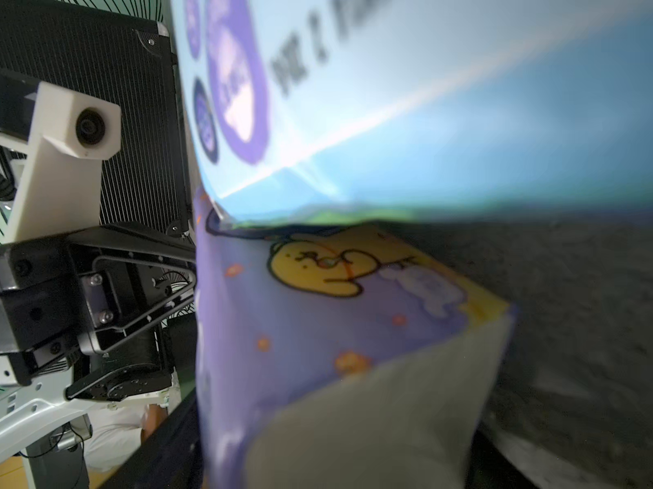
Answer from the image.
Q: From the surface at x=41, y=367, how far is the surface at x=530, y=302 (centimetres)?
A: About 22cm
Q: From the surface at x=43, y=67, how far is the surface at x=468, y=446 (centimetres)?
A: About 47cm
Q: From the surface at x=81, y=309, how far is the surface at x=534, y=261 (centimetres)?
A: About 21cm
